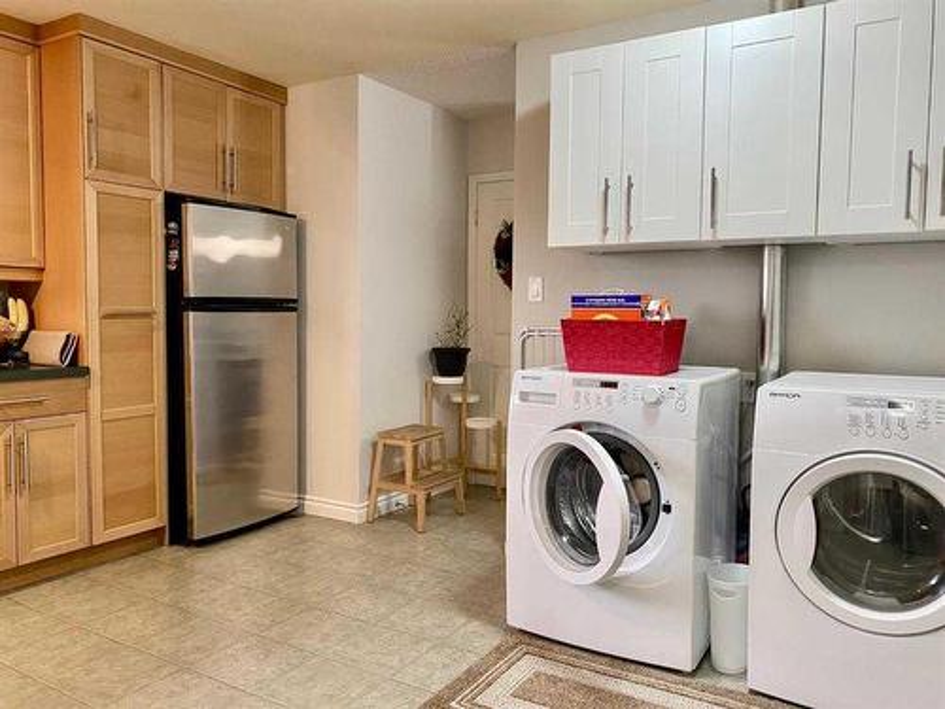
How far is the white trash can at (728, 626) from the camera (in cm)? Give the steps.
Edges: (728, 562), (728, 675)
Real span ≈ 35.1 cm
Span in the image = 675 − 562 = 113 px
Focal length ≈ 730 px
Depth = focal length × real span / span in the image = 730 × 35.1 / 113 = 226.8 cm
